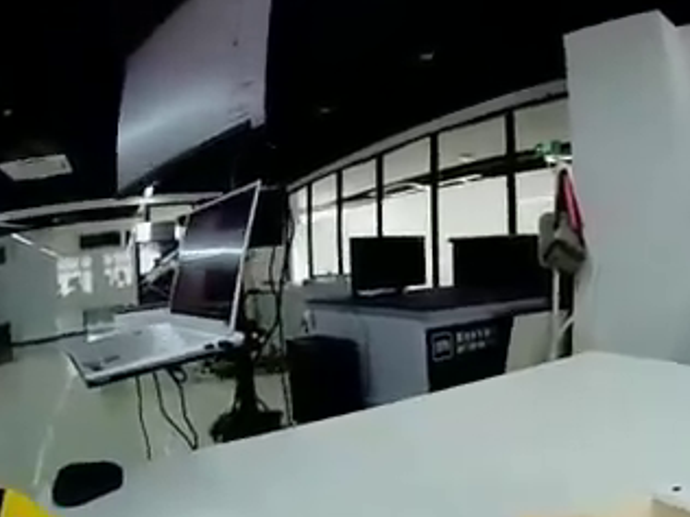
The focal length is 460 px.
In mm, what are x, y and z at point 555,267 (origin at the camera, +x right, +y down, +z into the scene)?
(1185, 24, 2423)

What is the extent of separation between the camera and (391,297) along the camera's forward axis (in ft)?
9.366

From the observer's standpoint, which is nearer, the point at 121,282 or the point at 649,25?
the point at 649,25

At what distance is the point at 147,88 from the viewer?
0.877 m

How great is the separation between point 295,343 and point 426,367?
0.861 metres

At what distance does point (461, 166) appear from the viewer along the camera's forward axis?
4.235 metres

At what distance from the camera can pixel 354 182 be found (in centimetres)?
552.0

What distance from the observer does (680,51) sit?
2.041m

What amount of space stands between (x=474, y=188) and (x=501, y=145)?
485 mm

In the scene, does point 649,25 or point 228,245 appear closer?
point 228,245

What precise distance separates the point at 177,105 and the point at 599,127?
2469mm

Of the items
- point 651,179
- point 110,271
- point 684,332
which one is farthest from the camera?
point 110,271

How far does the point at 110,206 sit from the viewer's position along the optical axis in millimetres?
5664

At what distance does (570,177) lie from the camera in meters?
2.534

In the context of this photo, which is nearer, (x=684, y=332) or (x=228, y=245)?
(x=228, y=245)

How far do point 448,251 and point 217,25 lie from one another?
12.575 ft

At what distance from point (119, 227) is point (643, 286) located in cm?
576.4

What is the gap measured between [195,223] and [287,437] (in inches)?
20.25

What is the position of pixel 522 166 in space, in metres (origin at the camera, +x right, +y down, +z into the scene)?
(1.460, -0.825, 3.669)

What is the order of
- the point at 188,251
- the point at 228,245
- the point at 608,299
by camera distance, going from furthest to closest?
the point at 608,299
the point at 188,251
the point at 228,245

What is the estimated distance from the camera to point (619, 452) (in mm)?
440

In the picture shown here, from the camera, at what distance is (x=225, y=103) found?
649 millimetres

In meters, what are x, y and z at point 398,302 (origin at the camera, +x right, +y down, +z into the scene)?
(0.313, 0.256, 2.670)
